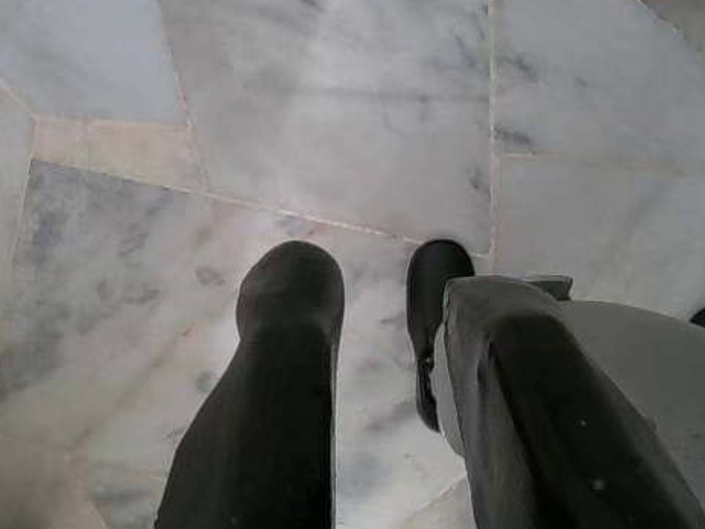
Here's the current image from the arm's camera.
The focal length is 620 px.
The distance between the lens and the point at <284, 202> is 0.623m.
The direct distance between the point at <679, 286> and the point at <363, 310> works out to 0.312m.
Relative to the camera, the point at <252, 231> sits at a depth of 0.627m.
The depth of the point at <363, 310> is 0.626m.
